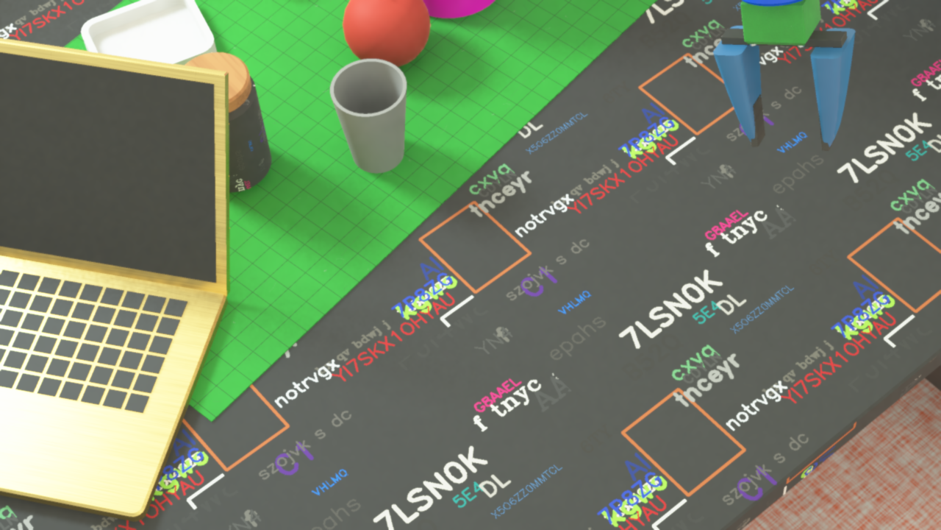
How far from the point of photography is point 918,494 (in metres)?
2.051

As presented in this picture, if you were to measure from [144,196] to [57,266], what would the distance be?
114mm

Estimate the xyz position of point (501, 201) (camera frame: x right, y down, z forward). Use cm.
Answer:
(2.7, -5.5, 156.2)

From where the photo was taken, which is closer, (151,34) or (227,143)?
(227,143)

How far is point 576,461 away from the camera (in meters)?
1.406

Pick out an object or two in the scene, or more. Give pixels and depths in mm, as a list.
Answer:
- cup [368,96]: 1576 mm

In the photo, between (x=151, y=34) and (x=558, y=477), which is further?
(x=151, y=34)

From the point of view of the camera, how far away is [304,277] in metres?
1.524

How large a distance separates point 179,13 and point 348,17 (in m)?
0.191

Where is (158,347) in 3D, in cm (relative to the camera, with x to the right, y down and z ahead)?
(-25.7, 6.7, 147.4)

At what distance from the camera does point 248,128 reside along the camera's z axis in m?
1.524

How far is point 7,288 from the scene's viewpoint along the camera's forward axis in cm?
152.0

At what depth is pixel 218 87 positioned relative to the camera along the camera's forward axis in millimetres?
1417

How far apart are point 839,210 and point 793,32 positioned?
354 millimetres

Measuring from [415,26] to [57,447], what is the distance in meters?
0.493

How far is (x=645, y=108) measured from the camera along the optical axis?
1.615m

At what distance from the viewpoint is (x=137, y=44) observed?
1691mm

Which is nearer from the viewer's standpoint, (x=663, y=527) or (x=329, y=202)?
(x=663, y=527)
